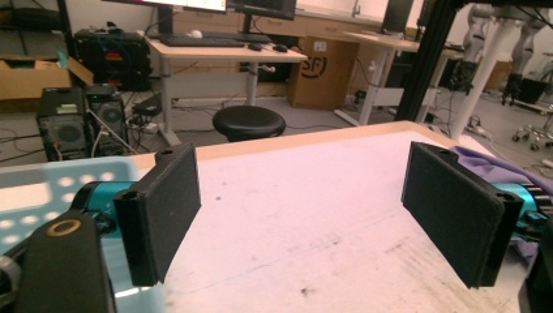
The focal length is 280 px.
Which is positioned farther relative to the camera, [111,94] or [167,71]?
[167,71]

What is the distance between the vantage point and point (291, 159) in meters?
0.465

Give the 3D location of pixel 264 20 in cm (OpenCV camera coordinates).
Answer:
(-10.8, -116.2, 240.7)

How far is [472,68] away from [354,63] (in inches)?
40.39

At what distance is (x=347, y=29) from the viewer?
2.826m

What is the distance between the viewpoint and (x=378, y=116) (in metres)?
2.808

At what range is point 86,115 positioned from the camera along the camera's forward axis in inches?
52.49

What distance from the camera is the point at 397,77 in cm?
279.5

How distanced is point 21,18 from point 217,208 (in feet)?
9.005

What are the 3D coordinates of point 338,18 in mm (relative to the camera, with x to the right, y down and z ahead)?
(596, -1329, 2725)

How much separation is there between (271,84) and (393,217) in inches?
102.44

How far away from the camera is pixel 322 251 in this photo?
0.301 meters

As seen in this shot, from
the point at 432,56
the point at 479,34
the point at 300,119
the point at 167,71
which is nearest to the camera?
the point at 432,56

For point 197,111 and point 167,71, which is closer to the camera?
point 167,71

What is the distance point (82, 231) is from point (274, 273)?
232 mm

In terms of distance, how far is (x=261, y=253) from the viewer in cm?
28.7

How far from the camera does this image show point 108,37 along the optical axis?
2.250 metres

